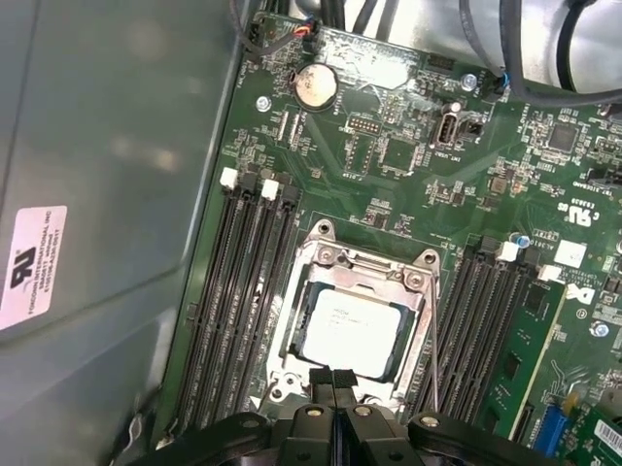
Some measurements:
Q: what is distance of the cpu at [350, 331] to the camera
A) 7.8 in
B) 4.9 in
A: A)
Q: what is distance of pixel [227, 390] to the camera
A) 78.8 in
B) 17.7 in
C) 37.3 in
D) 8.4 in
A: D)
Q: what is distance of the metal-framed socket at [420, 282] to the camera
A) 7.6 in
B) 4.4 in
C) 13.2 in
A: A)
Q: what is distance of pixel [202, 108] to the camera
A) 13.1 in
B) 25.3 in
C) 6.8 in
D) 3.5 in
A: C)
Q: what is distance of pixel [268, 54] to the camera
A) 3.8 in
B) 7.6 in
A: B)
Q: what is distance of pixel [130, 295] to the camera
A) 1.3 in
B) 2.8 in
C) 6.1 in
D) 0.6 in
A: C)
